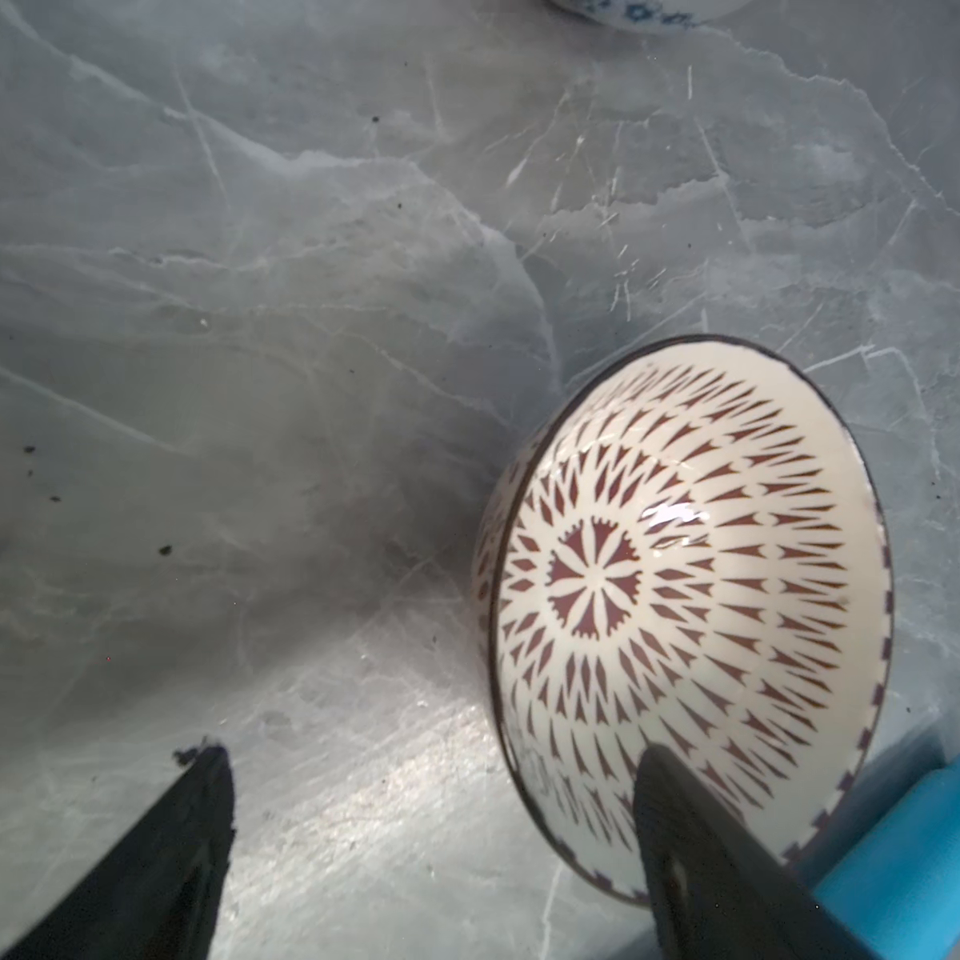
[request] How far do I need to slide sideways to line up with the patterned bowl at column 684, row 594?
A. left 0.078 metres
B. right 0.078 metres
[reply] B
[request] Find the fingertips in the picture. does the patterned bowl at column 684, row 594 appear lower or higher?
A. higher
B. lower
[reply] A
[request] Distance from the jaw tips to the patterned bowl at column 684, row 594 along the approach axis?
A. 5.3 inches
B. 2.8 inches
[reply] B
